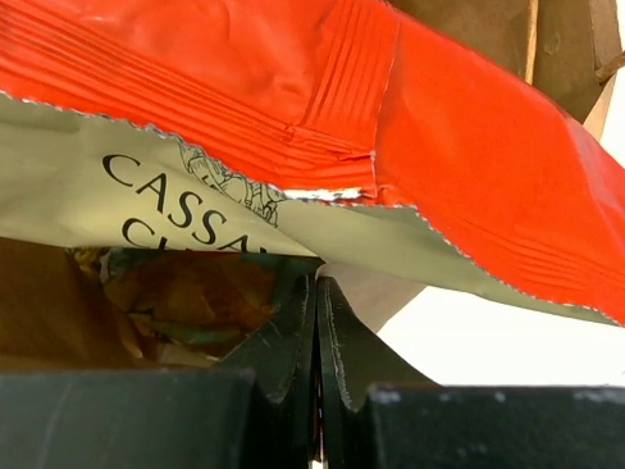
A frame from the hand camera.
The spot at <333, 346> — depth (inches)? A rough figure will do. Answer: Its depth is about 4 in.
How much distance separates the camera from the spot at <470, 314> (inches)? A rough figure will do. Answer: The camera is 17 in from the spot at <470, 314>.
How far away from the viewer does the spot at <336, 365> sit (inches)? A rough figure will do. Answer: 3 in, roughly.
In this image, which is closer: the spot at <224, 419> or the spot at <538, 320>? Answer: Should be the spot at <224, 419>.
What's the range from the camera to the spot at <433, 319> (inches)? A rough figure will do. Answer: Its depth is about 17 in.
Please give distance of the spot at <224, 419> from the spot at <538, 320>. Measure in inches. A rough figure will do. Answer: Around 18 in, point to point.
